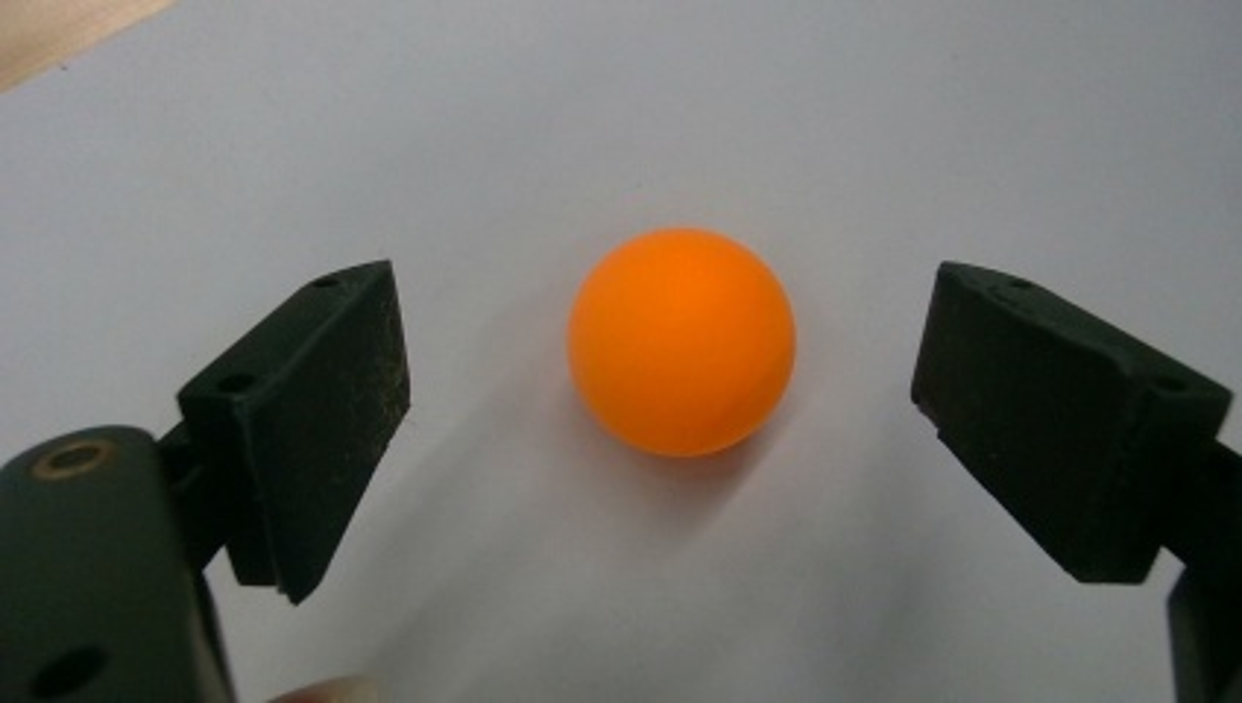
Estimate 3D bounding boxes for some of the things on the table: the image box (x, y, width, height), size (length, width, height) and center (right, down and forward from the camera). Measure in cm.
1. orange ball: [568, 228, 229, 229]; [3.4, 3.2, 3.8]; [0.9, 0.3, 11.0] cm

